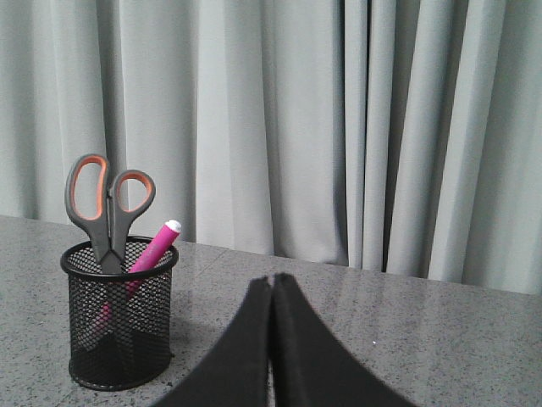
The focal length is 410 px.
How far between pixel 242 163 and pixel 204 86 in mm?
128

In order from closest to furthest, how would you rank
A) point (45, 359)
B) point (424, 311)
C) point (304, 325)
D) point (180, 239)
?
point (304, 325) → point (45, 359) → point (424, 311) → point (180, 239)

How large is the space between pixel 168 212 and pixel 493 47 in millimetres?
525

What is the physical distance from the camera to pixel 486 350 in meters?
0.415

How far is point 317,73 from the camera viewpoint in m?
0.600

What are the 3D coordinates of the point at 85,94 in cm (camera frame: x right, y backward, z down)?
(-29.7, -65.9, -15.8)

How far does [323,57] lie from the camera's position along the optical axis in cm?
58.7

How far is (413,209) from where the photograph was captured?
600 mm

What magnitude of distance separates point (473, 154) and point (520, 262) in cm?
16.3

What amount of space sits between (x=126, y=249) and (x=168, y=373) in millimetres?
113

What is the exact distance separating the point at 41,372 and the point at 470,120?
54.8cm

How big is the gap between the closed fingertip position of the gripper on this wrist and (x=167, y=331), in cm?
26.8

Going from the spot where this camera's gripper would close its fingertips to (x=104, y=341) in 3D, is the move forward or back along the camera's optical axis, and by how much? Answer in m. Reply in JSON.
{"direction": "forward", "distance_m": 0.199}

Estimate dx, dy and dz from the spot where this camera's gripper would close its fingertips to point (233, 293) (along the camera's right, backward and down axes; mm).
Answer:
(-50, -384, 88)

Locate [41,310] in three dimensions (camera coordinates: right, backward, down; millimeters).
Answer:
(-238, -429, 119)

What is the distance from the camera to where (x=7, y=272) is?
0.510 m

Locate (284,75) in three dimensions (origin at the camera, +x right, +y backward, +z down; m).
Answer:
(0.016, -0.620, -0.179)

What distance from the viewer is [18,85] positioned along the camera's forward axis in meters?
0.718

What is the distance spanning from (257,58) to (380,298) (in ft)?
1.227

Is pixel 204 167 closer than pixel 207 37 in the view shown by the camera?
No

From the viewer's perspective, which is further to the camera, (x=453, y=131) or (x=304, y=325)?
(x=453, y=131)

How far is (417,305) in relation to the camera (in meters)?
0.502

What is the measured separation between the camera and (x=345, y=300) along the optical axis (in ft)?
1.652

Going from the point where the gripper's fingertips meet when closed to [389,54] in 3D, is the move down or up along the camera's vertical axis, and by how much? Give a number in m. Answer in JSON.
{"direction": "up", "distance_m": 0.218}

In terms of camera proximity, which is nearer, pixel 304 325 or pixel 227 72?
pixel 304 325

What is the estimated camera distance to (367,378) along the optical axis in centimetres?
6.7

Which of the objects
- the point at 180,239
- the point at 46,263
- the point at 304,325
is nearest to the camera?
the point at 304,325
